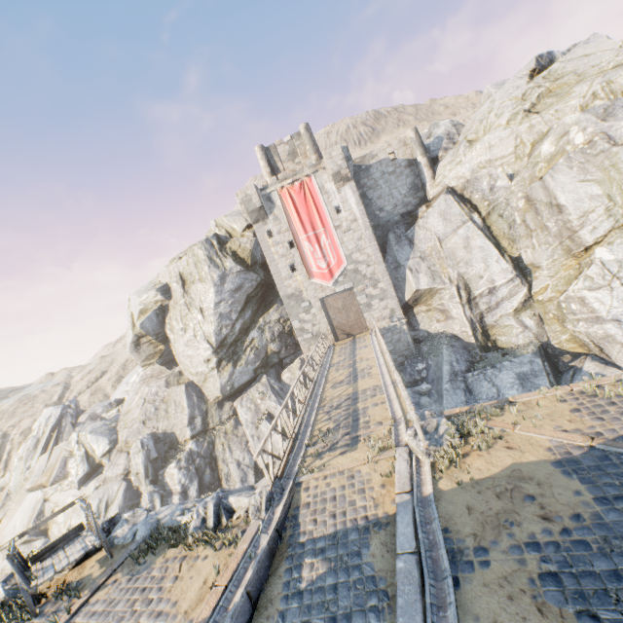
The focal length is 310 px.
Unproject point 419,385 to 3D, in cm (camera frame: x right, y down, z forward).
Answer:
(806, 558, 2334)

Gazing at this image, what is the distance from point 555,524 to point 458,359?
18.4 m

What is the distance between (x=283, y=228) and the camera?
1022 inches

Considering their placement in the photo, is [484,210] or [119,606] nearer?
[119,606]

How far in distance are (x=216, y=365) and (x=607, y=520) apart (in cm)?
2579

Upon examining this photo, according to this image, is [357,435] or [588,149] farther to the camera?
[588,149]

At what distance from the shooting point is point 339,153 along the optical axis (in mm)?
24297

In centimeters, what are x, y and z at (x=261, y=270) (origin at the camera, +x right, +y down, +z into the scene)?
(-455, -376, 2830)

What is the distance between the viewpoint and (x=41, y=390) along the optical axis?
5494cm

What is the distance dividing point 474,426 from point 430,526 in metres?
3.35

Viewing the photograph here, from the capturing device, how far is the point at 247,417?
26734 millimetres

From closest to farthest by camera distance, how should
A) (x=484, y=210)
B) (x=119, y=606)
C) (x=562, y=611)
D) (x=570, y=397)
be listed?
(x=562, y=611) < (x=119, y=606) < (x=570, y=397) < (x=484, y=210)

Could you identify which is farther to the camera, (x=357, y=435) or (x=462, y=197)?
(x=462, y=197)

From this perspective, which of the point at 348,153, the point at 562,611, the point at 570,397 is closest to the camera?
the point at 562,611

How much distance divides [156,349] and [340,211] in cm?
2416

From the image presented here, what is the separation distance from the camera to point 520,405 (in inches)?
329

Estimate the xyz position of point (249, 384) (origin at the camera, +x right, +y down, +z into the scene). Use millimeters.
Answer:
(-5739, 6733, 28922)

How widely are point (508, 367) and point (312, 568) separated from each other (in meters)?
18.2

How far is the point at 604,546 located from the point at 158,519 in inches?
418

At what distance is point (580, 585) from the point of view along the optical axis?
4.09m

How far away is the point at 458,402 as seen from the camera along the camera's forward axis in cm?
2052

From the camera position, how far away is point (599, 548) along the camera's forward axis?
4.42 meters

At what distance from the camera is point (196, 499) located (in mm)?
9633
